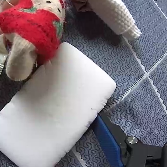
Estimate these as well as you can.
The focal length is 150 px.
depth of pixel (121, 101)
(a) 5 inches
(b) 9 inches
a
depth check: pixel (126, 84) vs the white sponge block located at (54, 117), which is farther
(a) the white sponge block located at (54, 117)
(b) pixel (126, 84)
b
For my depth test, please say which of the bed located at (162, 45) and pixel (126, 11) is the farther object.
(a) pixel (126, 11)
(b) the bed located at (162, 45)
b
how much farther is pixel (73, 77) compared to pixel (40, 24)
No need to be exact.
1 inch
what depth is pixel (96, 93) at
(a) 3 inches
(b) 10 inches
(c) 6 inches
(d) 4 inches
d
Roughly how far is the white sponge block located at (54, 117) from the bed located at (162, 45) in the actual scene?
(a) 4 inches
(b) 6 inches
b
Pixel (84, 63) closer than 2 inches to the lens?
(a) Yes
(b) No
b
